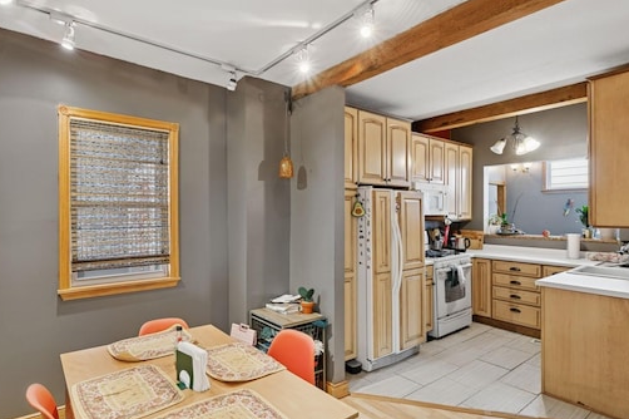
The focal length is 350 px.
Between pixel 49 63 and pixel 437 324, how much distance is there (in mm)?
4371

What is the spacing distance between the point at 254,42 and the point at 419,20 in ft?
3.44

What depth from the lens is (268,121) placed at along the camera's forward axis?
3040 millimetres

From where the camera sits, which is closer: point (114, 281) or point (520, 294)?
point (114, 281)

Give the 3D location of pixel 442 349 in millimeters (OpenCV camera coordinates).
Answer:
(1340, 1487, 3894)

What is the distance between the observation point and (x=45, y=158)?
2.22 metres

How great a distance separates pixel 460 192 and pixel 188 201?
3748 mm

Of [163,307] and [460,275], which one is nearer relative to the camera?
[163,307]

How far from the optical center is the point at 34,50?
7.15 ft

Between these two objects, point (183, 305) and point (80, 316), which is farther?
point (183, 305)

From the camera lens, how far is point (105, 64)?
2.48 m

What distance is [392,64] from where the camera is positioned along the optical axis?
7.96ft

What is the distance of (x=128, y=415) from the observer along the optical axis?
1.24m

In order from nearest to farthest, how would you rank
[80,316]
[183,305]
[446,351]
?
[80,316], [183,305], [446,351]

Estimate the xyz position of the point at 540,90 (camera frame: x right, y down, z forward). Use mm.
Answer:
(2174, -1156, 3635)

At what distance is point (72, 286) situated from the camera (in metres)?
2.34

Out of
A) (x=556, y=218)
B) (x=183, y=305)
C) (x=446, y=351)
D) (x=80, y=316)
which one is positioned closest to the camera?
(x=80, y=316)

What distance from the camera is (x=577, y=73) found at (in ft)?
10.3

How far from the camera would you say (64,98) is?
2.30 m

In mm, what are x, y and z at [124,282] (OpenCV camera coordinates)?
(-1456, 559, 2543)

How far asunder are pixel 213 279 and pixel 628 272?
371cm

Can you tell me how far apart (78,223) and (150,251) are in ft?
1.86

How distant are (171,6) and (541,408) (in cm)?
376
